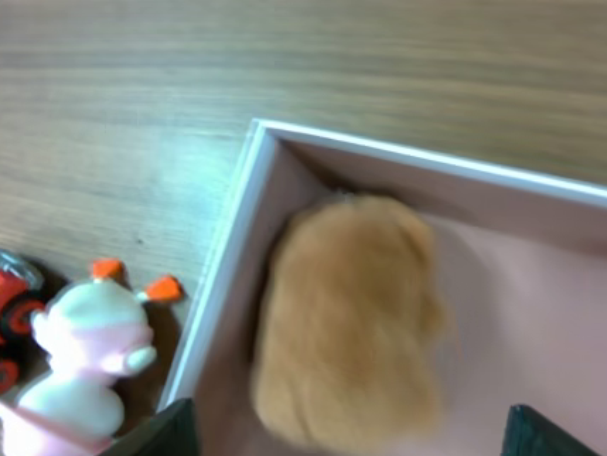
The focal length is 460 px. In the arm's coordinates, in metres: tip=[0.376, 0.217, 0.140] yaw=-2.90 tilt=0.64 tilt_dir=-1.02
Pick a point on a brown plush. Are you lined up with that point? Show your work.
Brown plush: pixel (344, 384)
Going straight down, the gripper lands at: (404, 387)
Offset right in the picture ≈ -0.023 m
Offset up in the picture ≈ 0.000 m
Picture right, in the arm's axes = (cos(yaw), sin(yaw)) = (cos(-2.90), sin(-2.90)) = (-0.971, -0.239)
Picture up, in the arm's axes = (-sin(yaw), cos(yaw)) = (0.239, -0.971)
Move = offset right × picture right + offset up × picture up = -0.023 × (-0.971, -0.239) + 0.000 × (0.239, -0.971) = (0.022, 0.005) m
Goal = tip + move = (0.376, 0.217) + (0.022, 0.005) = (0.398, 0.222) m
Length of the move = √(0.022² + 0.005²) = 0.023 m
Lined up (within 0.02 m)? 0.023 ≥ 0.02, so no
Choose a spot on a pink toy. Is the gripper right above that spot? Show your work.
Pink toy: pixel (92, 332)
Going straight down, the gripper lands at: (404, 387)
Offset right in the picture ≈ -0.175 m
Offset up in the picture ≈ 0.018 m
Picture right, in the arm's axes = (cos(yaw), sin(yaw)) = (cos(-2.90), sin(-2.90)) = (-0.971, -0.239)
Picture up, in the arm's axes = (-sin(yaw), cos(yaw)) = (0.239, -0.971)
Move = offset right × picture right + offset up × picture up = -0.175 × (-0.971, -0.239) + 0.018 × (0.239, -0.971) = (0.174, 0.024) m
Goal = tip + move = (0.376, 0.217) + (0.174, 0.024) = (0.550, 0.241) m
Length of the move = √(0.174² + 0.024²) = 0.176 m
Lined up (within 0.02 m)? 0.176 ≥ 0.02, so no
